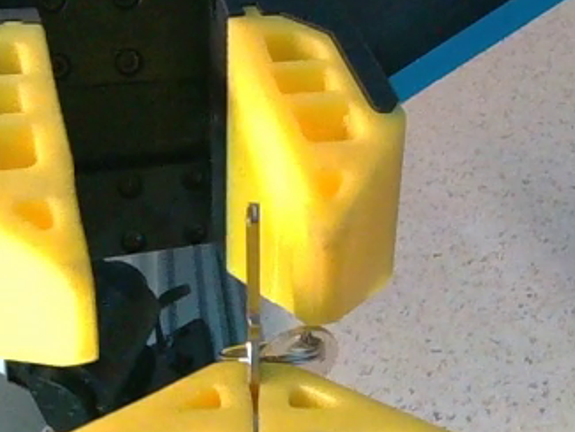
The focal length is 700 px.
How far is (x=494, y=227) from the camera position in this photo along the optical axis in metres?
0.467

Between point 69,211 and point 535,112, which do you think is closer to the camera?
point 69,211

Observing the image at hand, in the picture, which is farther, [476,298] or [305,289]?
[476,298]

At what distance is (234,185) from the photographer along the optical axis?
141mm

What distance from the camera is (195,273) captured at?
1.683 feet

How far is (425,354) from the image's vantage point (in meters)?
0.423

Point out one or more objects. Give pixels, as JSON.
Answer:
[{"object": "thin key", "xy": [253, 287]}]

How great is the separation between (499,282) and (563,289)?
0.129 ft

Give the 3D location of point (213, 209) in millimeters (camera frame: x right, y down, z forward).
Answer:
(-18, -2, 171)

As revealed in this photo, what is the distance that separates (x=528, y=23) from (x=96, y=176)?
574 millimetres

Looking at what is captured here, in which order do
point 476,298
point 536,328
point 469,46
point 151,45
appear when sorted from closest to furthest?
point 151,45, point 536,328, point 476,298, point 469,46

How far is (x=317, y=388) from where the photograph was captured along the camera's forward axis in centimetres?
8.5

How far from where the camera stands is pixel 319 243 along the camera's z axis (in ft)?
0.329

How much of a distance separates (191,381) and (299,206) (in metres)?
0.031

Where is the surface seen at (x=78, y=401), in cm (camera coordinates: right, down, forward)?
(-11.2, 9.9, 37.7)

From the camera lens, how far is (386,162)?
0.367 ft

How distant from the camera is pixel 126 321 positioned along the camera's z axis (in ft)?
1.314

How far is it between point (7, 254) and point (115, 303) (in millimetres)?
322
